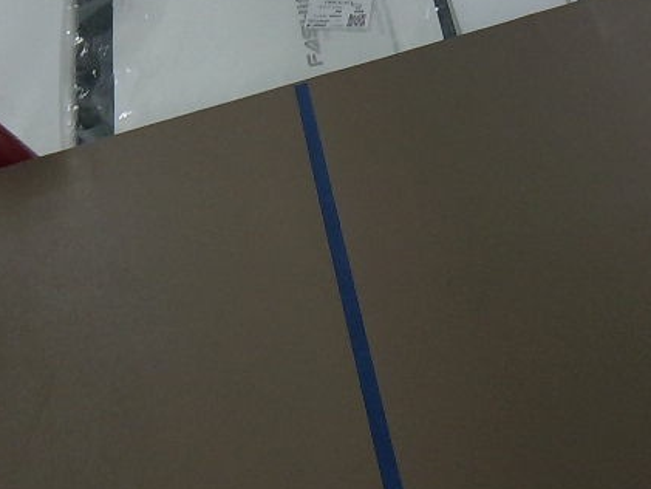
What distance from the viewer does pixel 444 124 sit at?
0.470m

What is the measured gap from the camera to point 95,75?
27.43 inches

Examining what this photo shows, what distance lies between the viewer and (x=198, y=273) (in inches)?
18.36

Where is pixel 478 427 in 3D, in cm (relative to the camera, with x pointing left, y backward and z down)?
(-8.4, -38.8, 10.0)

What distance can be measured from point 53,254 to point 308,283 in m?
0.178

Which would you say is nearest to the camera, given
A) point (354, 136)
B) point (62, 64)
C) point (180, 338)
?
point (180, 338)

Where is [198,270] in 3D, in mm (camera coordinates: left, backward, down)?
(80, -467, 16)

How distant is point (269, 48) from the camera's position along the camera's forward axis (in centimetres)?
66.5

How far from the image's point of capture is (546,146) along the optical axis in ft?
1.467

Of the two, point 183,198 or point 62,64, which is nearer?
point 183,198

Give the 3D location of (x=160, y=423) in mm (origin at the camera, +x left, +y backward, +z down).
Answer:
(96, -432, 104)

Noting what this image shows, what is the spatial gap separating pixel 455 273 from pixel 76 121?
0.414m

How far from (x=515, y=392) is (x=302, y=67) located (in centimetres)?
37.4

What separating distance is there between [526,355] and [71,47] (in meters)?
0.543

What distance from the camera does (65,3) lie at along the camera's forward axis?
0.745 m

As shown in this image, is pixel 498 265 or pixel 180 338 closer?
pixel 498 265

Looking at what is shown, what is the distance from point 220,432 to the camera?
42.1cm

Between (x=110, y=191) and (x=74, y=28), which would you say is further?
(x=74, y=28)

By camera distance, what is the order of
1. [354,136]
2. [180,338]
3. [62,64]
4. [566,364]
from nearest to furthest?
[566,364]
[180,338]
[354,136]
[62,64]

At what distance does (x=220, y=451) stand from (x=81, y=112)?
15.41 inches

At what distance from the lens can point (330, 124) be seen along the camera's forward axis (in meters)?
0.490

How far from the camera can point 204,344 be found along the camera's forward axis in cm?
44.5

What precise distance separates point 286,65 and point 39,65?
24.7 centimetres
